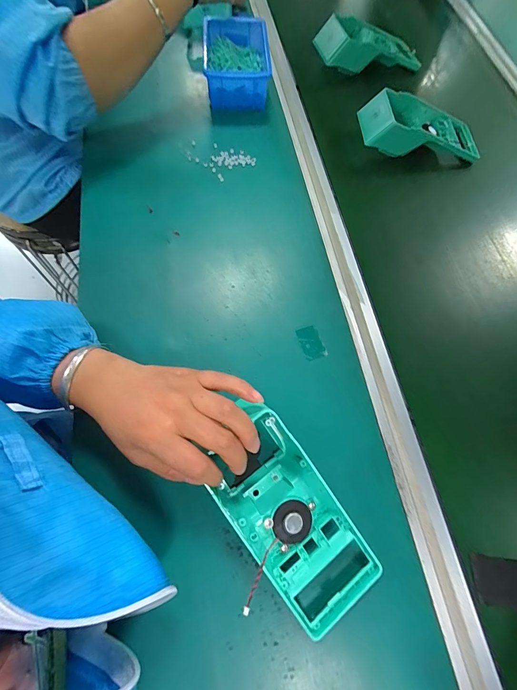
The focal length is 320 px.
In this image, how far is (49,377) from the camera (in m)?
0.274

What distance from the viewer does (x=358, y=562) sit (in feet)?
0.928

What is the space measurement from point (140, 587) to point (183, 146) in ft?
1.670

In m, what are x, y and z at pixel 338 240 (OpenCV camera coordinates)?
(0.104, -0.136, 0.421)

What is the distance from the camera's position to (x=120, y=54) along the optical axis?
15.30 inches

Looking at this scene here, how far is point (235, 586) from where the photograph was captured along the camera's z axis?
274 millimetres

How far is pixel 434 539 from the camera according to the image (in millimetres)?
301

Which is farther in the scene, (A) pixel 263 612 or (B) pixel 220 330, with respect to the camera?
(B) pixel 220 330

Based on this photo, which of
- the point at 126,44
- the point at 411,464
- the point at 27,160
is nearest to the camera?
the point at 411,464

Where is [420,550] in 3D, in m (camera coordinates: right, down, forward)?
(0.148, 0.188, 0.296)

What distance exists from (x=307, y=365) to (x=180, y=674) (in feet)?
0.911

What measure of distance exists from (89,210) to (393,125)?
1.417 feet

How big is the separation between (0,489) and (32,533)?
0.103 ft

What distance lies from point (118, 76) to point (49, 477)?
49.1cm

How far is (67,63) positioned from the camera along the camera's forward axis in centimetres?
35.4

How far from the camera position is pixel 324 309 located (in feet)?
1.234

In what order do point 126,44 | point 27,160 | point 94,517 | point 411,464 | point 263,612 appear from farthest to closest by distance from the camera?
point 27,160 > point 126,44 > point 411,464 > point 263,612 > point 94,517

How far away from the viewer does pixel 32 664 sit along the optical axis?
18.7cm

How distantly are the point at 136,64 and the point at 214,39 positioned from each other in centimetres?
18.1

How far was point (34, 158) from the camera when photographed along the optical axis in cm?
55.1

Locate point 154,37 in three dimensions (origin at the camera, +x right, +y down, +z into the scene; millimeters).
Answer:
(-129, -379, 398)

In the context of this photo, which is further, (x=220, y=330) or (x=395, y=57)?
(x=395, y=57)

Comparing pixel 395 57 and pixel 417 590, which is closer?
pixel 417 590
